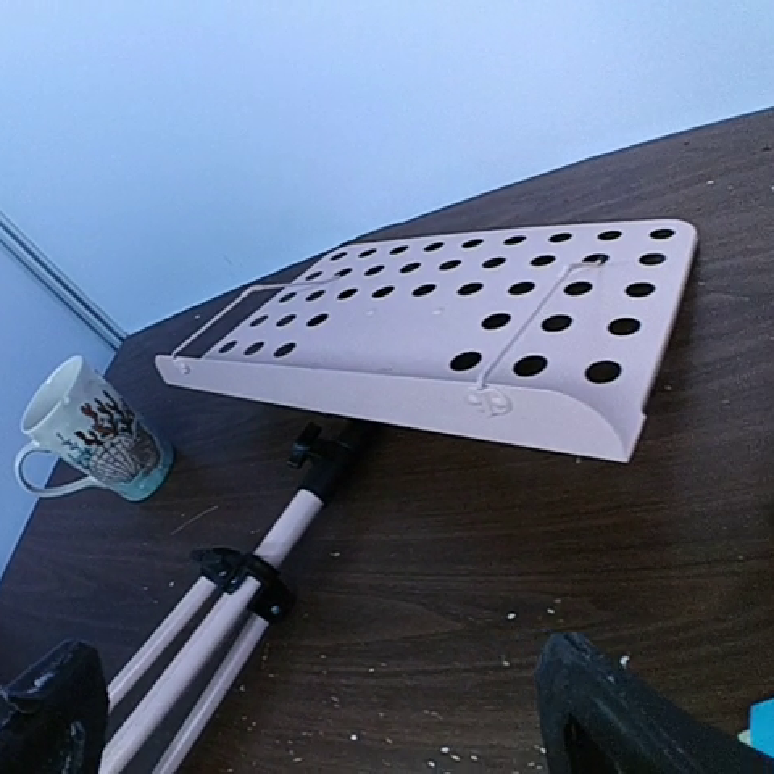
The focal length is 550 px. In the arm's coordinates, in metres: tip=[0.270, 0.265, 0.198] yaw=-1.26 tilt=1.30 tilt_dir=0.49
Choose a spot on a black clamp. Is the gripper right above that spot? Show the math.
Black clamp: pixel (224, 565)
Where the gripper would land: (550, 753)
Error right in the picture: about -0.155 m
Error up in the picture: about 0.134 m
Picture right, in the arm's axes = (cos(yaw), sin(yaw)) = (cos(-1.26), sin(-1.26)) = (0.306, -0.952)
Picture up, in the arm's axes = (-sin(yaw), cos(yaw)) = (0.952, 0.306)
Move = error right * picture right + error up * picture up = -0.155 * (0.306, -0.952) + 0.134 * (0.952, 0.306) = (0.080, 0.189) m
Goal = tip + move = (0.270, 0.265) + (0.080, 0.189) = (0.350, 0.454) m
Distance to move = sqrt(0.080^2 + 0.189^2) = 0.205 m
Lined up (within 0.02 m)? 0.205 >= 0.02, so no
